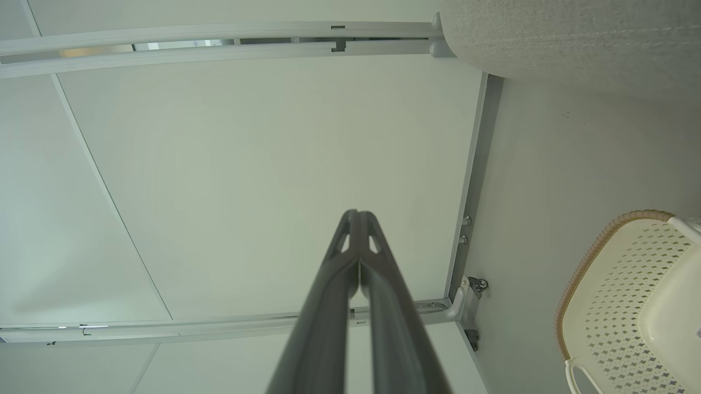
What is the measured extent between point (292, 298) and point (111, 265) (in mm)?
672

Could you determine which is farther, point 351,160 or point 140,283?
point 140,283

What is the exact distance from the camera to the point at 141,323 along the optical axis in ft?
3.584

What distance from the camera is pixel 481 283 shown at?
36.35 inches

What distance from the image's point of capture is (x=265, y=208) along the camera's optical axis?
2.938 feet

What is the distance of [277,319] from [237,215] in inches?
18.97

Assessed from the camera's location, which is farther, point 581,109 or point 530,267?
point 530,267

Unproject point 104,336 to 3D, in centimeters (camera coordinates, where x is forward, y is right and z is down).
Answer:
(104.1, -98.7, 56.1)

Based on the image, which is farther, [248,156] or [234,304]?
[234,304]

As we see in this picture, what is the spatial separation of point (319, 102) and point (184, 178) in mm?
479

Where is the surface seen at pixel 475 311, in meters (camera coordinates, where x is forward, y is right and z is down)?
(1.016, 0.478, 0.435)

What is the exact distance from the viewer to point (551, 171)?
2.033 feet

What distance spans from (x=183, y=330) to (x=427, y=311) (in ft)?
3.229

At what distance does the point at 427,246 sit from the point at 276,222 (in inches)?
22.04

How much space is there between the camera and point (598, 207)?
50.8 centimetres

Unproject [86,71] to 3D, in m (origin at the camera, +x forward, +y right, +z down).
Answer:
(0.682, -0.699, -0.336)

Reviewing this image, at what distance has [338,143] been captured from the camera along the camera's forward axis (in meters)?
0.817

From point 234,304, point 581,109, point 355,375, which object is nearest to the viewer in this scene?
point 581,109

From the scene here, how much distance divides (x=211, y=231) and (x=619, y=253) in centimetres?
101.4

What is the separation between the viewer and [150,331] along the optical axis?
1058 mm

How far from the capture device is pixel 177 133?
77.0 centimetres

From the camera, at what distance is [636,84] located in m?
0.182

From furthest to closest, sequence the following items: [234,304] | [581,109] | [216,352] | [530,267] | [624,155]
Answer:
1. [234,304]
2. [216,352]
3. [530,267]
4. [581,109]
5. [624,155]
